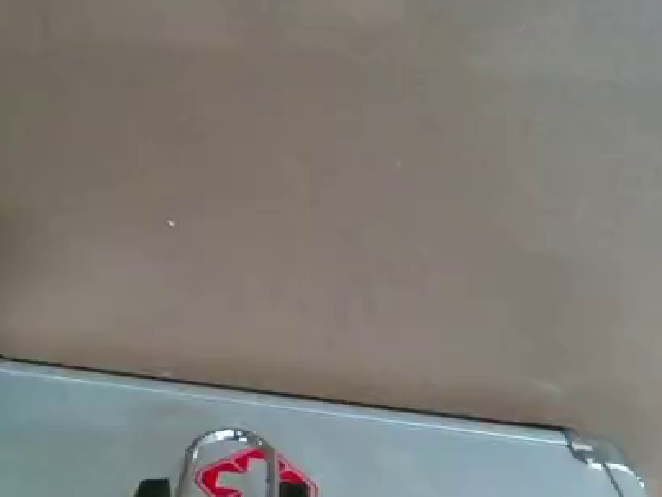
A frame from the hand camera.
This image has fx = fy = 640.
> How much distance lies between the point at <208, 118> and the chrome clasp @ <226, 481>, point to point?
about 110 millimeters
> The chrome clasp @ <226, 481> — depth?
about 175 millimeters
> Work out how far the point at <459, 248> is from the camera's viewpoint.
about 212 millimeters
> The point at <425, 389> is how far from the point at <238, 122>?
about 114 millimeters
